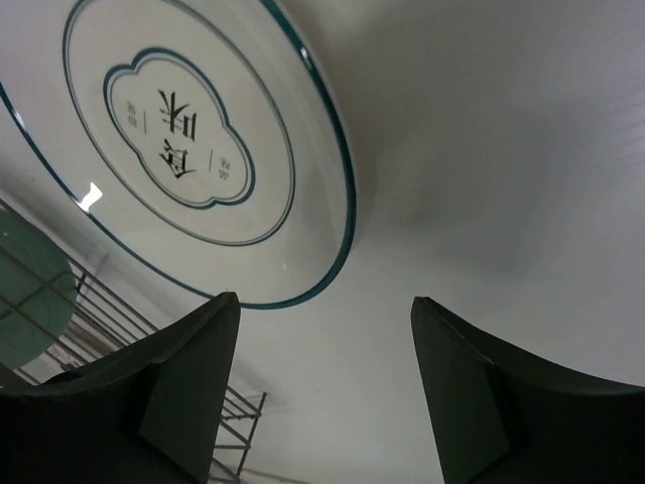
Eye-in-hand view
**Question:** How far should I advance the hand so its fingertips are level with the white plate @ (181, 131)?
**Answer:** The white plate @ (181, 131) is 8.9 centimeters ahead.

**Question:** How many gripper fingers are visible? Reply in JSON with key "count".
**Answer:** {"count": 2}

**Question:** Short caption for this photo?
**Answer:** Gripper above a teal-rimmed white plate

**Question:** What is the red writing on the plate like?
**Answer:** The writing is black, not red.

